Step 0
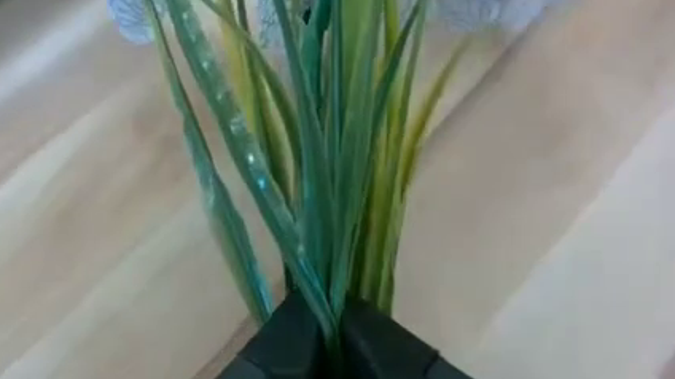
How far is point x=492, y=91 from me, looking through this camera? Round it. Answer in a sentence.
Along the camera's viewing axis, point x=492, y=91 is 18 cm out.
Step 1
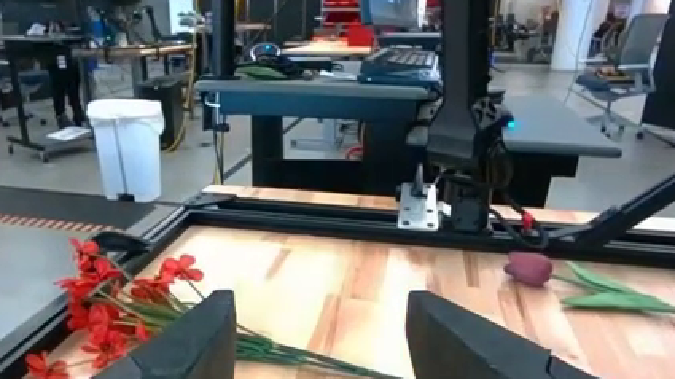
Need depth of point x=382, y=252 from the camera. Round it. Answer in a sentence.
Seen from the camera, point x=382, y=252 lies at a depth of 63 cm.
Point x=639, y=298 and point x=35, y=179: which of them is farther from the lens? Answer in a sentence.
Between point x=639, y=298 and point x=35, y=179, the more distant from the lens is point x=35, y=179.
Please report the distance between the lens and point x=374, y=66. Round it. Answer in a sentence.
Relative to the camera, point x=374, y=66 sits at a depth of 107 cm.
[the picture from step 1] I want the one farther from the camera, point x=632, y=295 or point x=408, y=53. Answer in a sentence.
Measured from the camera, the farther of point x=632, y=295 and point x=408, y=53 is point x=408, y=53.
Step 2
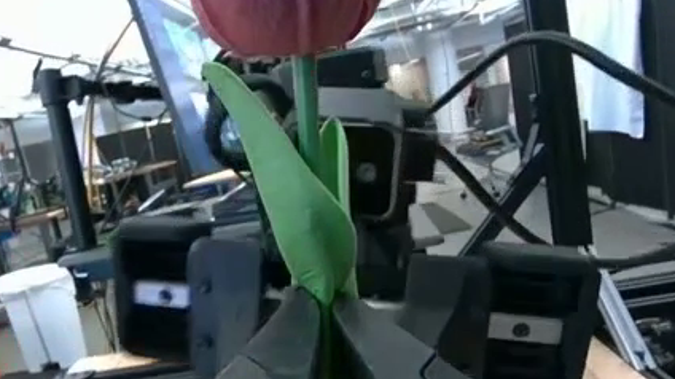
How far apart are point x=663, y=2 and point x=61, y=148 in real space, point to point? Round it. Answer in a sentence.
Between point x=663, y=2 and point x=61, y=148, the distance is 362 cm.
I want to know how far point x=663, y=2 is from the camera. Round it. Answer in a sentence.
Point x=663, y=2 is at a depth of 342 cm.
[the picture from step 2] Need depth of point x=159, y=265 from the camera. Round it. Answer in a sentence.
The distance between the camera and point x=159, y=265 comes out to 19 cm.
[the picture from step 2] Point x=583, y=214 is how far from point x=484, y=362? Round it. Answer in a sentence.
Measured point to point, point x=484, y=362 and point x=583, y=214 are 50 cm apart.
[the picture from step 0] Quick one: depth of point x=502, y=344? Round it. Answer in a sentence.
Point x=502, y=344 appears at a camera distance of 15 cm.
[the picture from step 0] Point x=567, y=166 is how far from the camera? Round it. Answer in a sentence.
The camera is separated from point x=567, y=166 by 17 cm.
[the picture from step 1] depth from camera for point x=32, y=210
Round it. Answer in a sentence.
Point x=32, y=210 lies at roughly 289 cm from the camera.
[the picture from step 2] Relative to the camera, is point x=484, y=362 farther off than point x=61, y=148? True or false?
False.
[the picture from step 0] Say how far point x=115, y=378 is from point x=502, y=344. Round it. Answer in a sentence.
The distance of point x=115, y=378 from point x=502, y=344 is about 11 cm.
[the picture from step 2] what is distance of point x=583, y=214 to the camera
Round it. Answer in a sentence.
Along the camera's viewing axis, point x=583, y=214 is 64 cm out.
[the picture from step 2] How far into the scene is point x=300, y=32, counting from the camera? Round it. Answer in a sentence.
The estimated depth of point x=300, y=32 from the camera is 10 cm.
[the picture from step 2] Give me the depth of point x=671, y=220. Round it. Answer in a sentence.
The depth of point x=671, y=220 is 356 cm.
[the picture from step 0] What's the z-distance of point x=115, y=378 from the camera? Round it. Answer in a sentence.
The depth of point x=115, y=378 is 13 cm.
